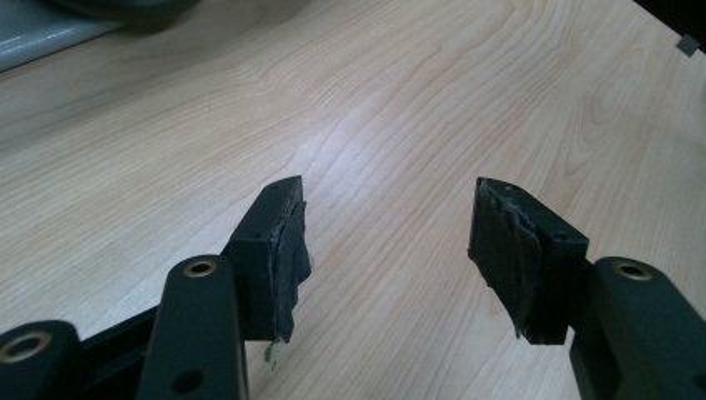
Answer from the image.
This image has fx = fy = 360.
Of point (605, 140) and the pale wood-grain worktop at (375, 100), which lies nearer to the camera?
The pale wood-grain worktop at (375, 100) sits closer.
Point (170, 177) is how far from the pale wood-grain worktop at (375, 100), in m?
Looks like 0.126 meters.
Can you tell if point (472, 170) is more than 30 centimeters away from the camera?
No.
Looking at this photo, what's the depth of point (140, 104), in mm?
177 millimeters, roughly.
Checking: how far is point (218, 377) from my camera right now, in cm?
Approximately 4.8 centimeters.
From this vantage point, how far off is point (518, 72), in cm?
Maybe 29.0 centimeters.
